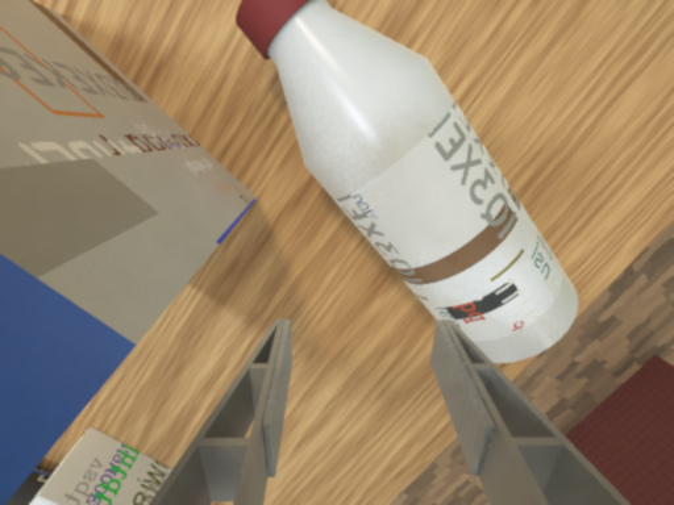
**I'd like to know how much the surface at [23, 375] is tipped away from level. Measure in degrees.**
90°

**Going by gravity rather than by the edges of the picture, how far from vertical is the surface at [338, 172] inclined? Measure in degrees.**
44°

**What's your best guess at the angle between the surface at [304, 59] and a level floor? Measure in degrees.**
33°

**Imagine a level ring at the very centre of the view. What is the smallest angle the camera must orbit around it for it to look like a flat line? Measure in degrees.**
70°

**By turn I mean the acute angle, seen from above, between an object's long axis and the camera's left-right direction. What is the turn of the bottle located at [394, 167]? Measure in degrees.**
50°

